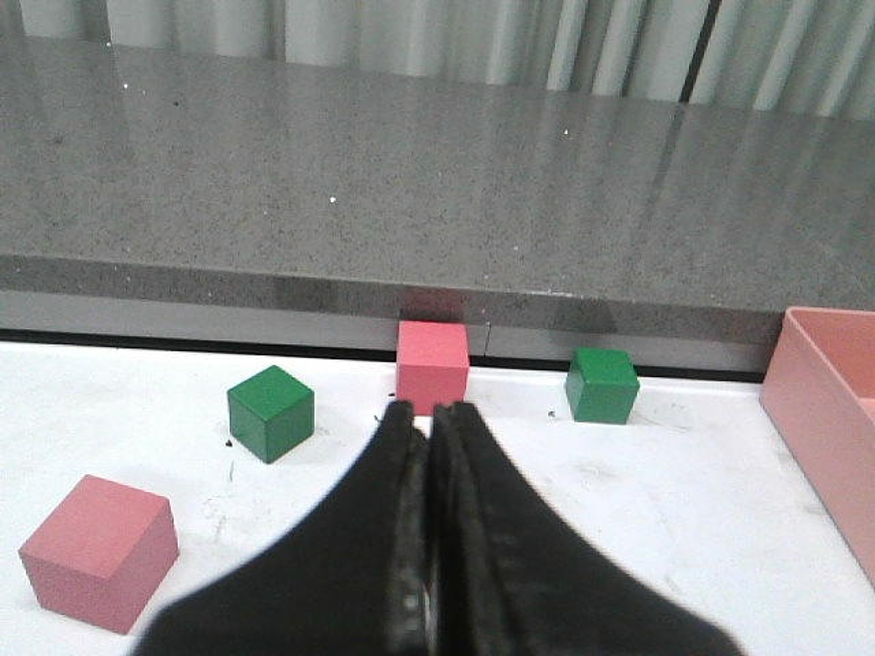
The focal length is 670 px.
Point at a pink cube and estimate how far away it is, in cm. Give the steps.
Location: (99, 556)
Endpoints: (49, 515), (156, 587)
Span in pixels = √((156 - 49)² + (587 - 515)²) = 129 px
Actual span ≈ 7.9 cm
Distance = focal length · actual span / span in pixels = 670 · 7.9 / 129 = 41.0 cm
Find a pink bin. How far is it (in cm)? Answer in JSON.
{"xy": [818, 388], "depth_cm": 55.7}
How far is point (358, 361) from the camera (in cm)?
63.9
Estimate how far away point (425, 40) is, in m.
1.08
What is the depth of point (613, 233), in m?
0.71
